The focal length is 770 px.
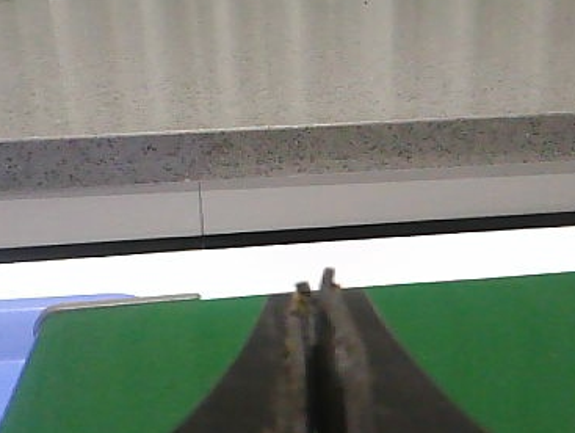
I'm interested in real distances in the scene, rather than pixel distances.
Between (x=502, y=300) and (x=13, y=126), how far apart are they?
0.37 metres

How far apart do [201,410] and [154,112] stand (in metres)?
0.52

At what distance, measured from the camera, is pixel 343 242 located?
0.58 m

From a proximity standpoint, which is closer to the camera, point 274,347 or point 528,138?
point 274,347

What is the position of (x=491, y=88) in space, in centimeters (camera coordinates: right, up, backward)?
(16.3, 10.2, -60.7)

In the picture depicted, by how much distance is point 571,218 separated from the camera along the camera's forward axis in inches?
23.72

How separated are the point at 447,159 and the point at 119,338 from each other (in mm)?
297

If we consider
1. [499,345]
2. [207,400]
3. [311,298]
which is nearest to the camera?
[207,400]

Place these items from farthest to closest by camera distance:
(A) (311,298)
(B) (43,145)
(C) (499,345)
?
(B) (43,145)
(C) (499,345)
(A) (311,298)

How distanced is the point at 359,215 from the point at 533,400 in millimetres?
292

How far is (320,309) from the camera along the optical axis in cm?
11.3

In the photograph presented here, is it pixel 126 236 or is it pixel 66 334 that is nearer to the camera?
pixel 66 334

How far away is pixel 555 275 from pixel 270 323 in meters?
0.32

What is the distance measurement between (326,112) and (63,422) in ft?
1.06

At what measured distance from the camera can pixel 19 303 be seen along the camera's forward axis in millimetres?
464

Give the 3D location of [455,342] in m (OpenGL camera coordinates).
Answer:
(0.076, -0.057, -0.350)

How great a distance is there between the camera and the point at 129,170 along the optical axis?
55.4cm

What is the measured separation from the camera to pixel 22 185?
555mm

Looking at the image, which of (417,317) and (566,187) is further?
(566,187)

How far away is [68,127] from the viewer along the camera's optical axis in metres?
0.56

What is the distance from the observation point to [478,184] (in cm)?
58.5

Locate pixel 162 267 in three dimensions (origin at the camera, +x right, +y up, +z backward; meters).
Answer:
(-0.090, -0.036, -0.563)

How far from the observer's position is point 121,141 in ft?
1.78
